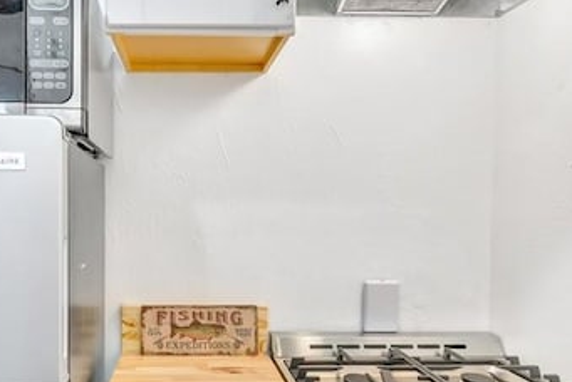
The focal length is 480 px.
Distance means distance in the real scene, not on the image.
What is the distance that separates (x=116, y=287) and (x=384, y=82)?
972mm

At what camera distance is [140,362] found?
1.21m

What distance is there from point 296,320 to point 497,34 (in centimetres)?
100

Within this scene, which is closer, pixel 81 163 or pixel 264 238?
pixel 81 163

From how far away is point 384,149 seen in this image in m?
1.50

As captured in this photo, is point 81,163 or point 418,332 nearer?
point 81,163

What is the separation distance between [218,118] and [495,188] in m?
0.83

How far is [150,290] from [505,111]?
3.69 feet

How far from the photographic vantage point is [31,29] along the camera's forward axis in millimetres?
836

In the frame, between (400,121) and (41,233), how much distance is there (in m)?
1.10

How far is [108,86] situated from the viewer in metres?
1.24

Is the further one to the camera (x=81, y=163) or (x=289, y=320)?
(x=289, y=320)

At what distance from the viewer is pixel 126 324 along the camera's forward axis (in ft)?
4.17

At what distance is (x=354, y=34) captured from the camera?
1.48 m

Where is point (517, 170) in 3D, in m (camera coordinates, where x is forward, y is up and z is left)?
(1.47, 0.05, -0.60)

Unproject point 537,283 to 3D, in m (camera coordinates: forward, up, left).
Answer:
(1.37, -0.25, -0.62)

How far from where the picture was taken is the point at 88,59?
0.92 meters

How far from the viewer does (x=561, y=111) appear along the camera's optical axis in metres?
1.34

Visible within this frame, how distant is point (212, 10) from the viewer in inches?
38.9

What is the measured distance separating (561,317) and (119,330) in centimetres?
112

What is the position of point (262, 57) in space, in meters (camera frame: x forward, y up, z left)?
(1.30, 0.34, 0.07)
